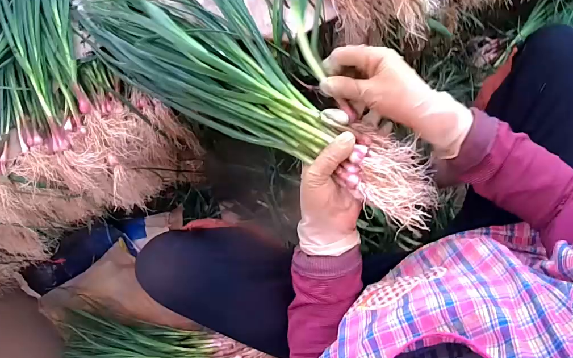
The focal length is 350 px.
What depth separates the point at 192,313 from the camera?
420 millimetres

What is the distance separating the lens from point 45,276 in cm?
75.7

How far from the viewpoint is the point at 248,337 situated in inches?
16.83

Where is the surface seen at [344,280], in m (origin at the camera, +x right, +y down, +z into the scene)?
(0.064, 0.118, 0.386)

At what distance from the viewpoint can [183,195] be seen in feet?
2.471

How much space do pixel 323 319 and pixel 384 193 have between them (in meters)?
0.177

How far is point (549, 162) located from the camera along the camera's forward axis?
1.013ft

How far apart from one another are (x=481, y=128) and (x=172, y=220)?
630 mm

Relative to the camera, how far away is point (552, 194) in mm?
310

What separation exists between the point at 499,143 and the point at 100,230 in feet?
2.445

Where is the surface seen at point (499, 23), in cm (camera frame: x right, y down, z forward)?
(52.6, -35.9, 67.6)

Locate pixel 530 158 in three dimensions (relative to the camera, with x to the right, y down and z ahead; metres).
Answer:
(0.264, -0.010, 0.314)

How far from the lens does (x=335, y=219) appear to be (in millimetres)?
376

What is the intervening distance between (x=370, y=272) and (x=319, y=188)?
1.444ft

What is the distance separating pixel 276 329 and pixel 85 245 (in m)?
0.514

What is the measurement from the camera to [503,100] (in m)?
0.434

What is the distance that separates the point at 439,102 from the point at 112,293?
0.816m

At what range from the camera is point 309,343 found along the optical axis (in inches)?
16.18
